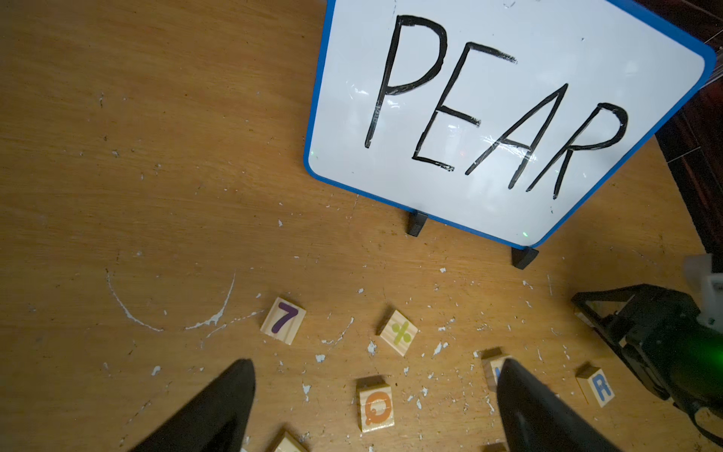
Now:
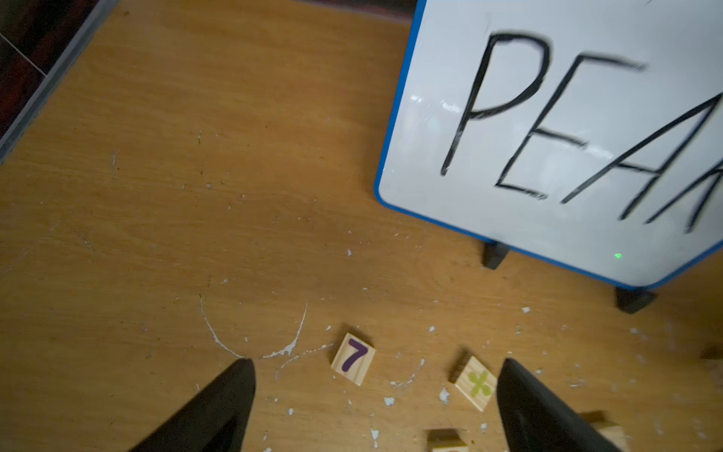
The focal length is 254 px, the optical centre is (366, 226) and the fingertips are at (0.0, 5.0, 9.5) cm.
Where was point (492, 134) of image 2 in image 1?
[405, 109]
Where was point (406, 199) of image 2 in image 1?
[335, 171]
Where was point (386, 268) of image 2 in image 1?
[318, 237]
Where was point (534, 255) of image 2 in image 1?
[449, 223]
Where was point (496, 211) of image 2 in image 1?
[414, 182]
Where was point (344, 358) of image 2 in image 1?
[274, 321]
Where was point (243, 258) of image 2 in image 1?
[160, 230]
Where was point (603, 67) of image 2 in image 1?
[485, 55]
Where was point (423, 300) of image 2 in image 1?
[353, 266]
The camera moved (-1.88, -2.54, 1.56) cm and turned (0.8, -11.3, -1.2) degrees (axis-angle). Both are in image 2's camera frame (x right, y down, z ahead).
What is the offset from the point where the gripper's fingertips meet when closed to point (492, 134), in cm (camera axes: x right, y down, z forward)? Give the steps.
In image 1: (405, 109)
Lens distortion: small
Without the rotation = (405, 109) rotated by (-0.8, 11.3, 1.2) degrees = (461, 109)
Shift in x = 461 - 492 = -31 px
Pixels from centre = 461 - 366 = 95 px
Depth = (focal length × move right - pixels from centre × move ahead) / shift = (254 × (-1.88) - 95 × 1.56) / (-31) = (-477.52 - 148.2) / (-31) = -625.72 / (-31) = 20.2 cm
Right of the camera ≈ 10.0 cm
Down from the camera ≈ -6.9 cm
From the fingertips = (right, down, depth) - fingertips = (10.0, -6.9, 20.2) - (0.0, 5.0, 9.5) = (10.0, -11.9, 10.7) cm
Between the fingers? no
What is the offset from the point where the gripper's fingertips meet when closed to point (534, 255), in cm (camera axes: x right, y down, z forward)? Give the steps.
In image 1: (449, 223)
Lens distortion: small
Without the rotation = (449, 223) rotated by (-0.8, 11.3, 1.2) degrees = (509, 229)
Shift in y = 229 - 255 = -26 px
Pixels from centre = 229 - 226 = 3 px
Depth = (focal length × move down - pixels from centre × move ahead) / shift = (254 × (-2.54) - 3 × 1.56) / (-26) = (-645.16 - 4.68) / (-26) = -649.84 / (-26) = 25.0 cm
Right of the camera ≈ 16.6 cm
Down from the camera ≈ 2.7 cm
From the fingertips = (right, down, depth) - fingertips = (16.6, 2.7, 25.0) - (0.0, 5.0, 9.5) = (16.6, -2.3, 15.5) cm
Between the fingers? no
